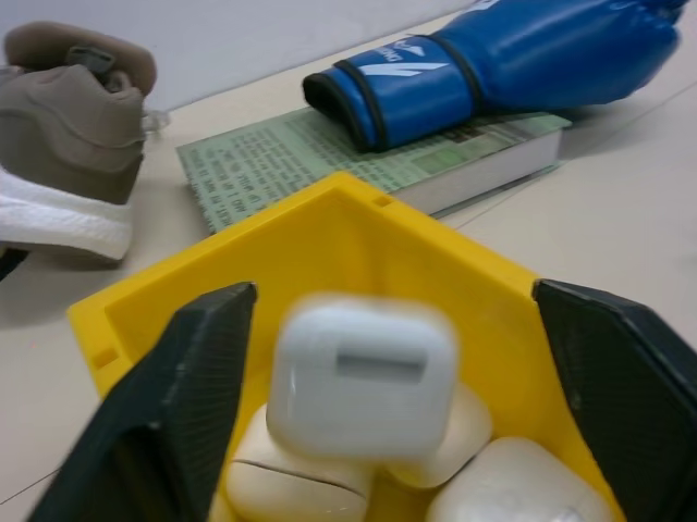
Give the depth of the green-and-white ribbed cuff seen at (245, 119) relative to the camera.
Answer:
I can't see the green-and-white ribbed cuff here.
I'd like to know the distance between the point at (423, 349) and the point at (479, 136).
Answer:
Roughly 22.5 cm.
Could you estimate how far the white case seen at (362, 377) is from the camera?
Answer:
It's roughly 11.4 cm from the lens.
